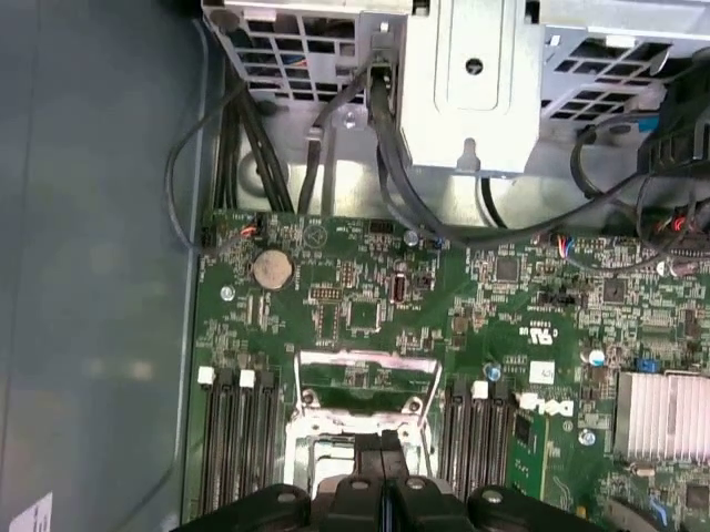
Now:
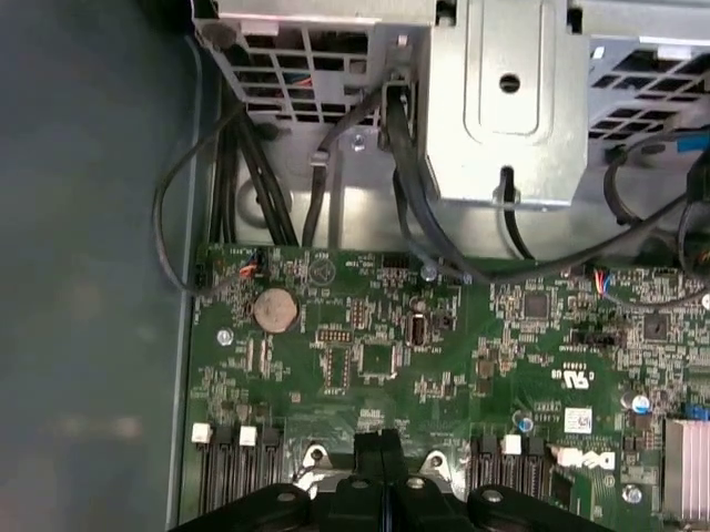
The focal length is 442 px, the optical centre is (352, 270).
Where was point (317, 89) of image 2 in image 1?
[312, 69]
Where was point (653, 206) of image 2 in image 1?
[615, 181]
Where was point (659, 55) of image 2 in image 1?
[607, 44]
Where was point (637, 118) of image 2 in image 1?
[600, 99]
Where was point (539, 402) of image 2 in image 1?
[508, 356]
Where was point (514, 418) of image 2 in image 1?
[485, 369]
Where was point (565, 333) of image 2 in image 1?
[532, 294]
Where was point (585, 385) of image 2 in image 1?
[549, 341]
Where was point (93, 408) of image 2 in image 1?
[116, 340]
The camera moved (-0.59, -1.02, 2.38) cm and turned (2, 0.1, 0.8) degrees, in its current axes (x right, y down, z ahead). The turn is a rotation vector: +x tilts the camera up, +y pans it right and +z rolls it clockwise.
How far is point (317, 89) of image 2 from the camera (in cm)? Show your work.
Same point in image 1: (312, 69)
Lens distortion: small
With the camera's turn undone = (312, 69) rotated by (-2, -0.1, -0.8) degrees = (309, 88)
Parallax in x = 309 - 317 = -8 px, too small to triangulate
Depth ≈ 18.1 cm
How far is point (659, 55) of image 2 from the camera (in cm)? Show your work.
Same point in image 1: (607, 44)
Lens distortion: small
With the camera's turn undone = (607, 44) rotated by (-2, -0.1, -0.8) degrees = (599, 60)
Parallax in x = 599 - 659 = -60 px
Pixels from centre = 599 - 352 = 247 px
Depth = (focal length · move right - pixels from centre · move ahead) / parallax = (442 · (-0.59) - 247 · 2.38) / (-60) = (-260.78 - 587.86) / (-60) = -848.64 / (-60) = 14.1 cm
